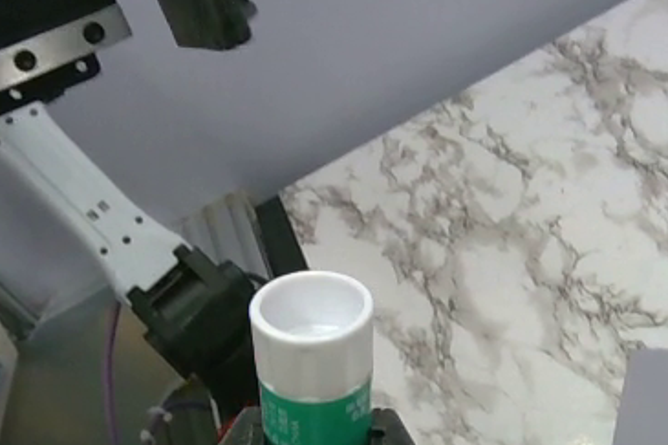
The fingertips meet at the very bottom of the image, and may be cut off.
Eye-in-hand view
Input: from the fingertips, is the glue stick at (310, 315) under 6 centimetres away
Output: yes
